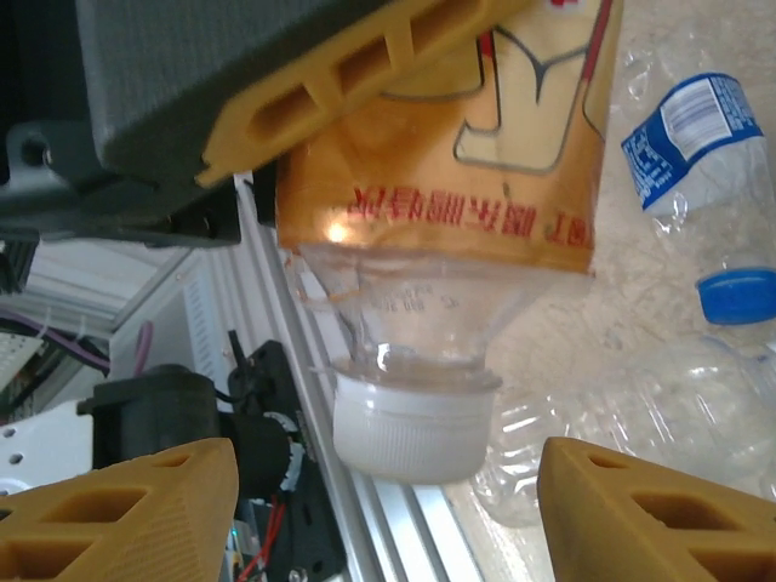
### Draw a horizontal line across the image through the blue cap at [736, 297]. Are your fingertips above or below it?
below

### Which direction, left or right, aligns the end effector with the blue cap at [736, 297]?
right

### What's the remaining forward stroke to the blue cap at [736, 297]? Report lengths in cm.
12.0

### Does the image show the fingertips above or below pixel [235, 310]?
below

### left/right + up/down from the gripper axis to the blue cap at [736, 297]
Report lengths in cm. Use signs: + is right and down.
[15.5, 2.6]

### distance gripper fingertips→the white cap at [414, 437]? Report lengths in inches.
0.8

